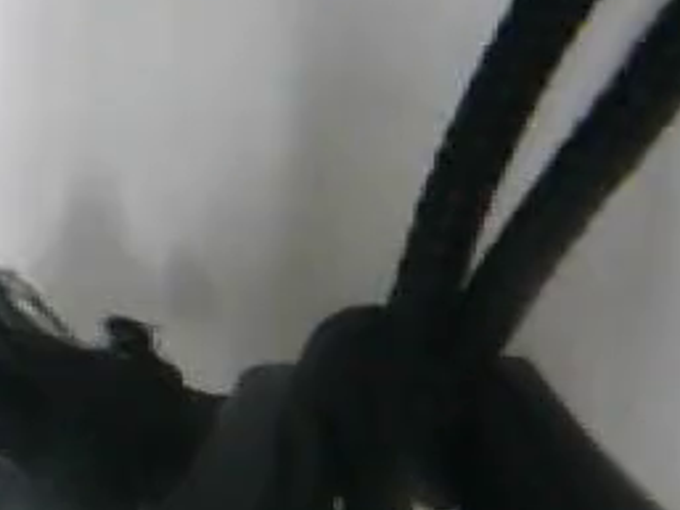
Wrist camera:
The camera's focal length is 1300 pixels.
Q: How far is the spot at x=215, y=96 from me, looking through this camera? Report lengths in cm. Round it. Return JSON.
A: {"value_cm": 15}
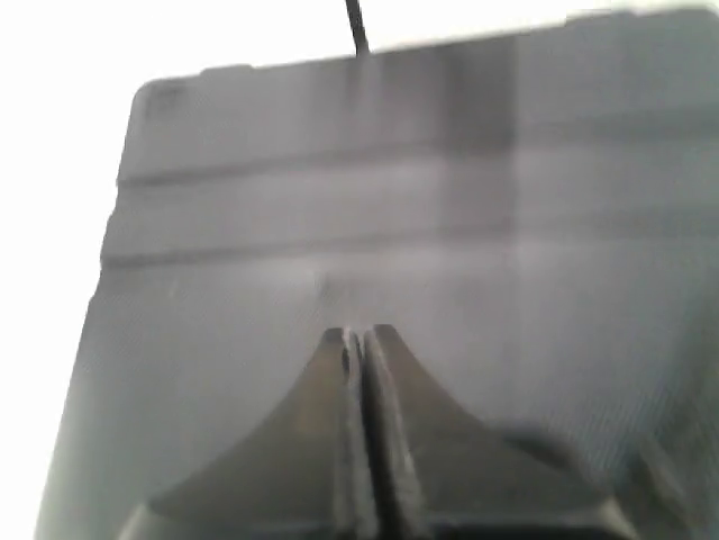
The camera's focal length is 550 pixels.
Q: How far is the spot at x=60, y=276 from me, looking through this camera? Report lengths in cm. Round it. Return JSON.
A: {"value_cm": 33}
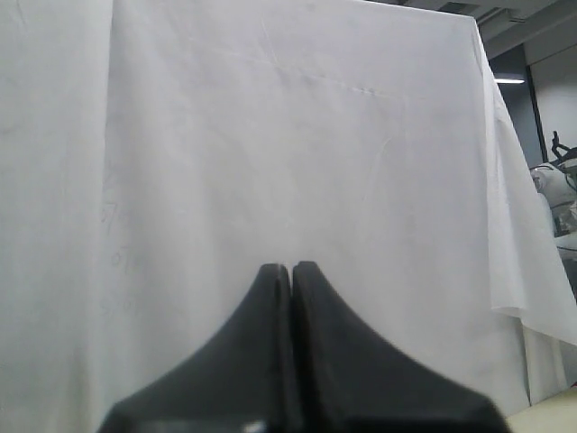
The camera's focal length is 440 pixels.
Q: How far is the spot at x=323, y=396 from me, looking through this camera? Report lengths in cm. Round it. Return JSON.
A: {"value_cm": 6}
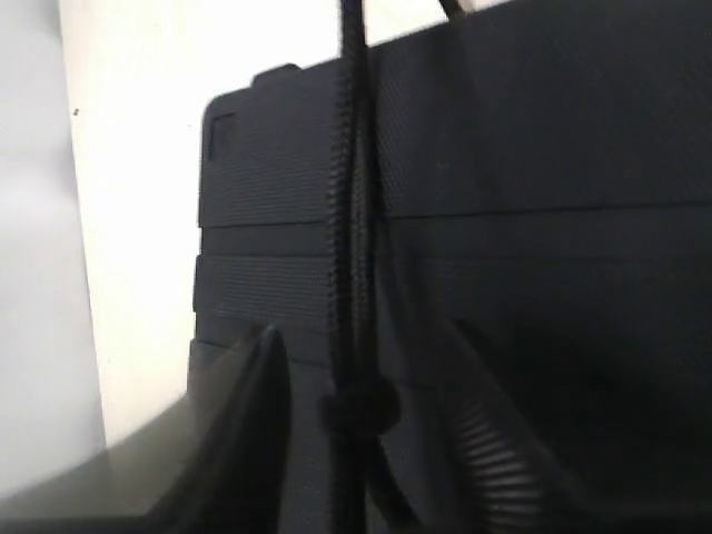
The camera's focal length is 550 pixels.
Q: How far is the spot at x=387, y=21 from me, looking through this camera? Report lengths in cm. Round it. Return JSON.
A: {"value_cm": 25}
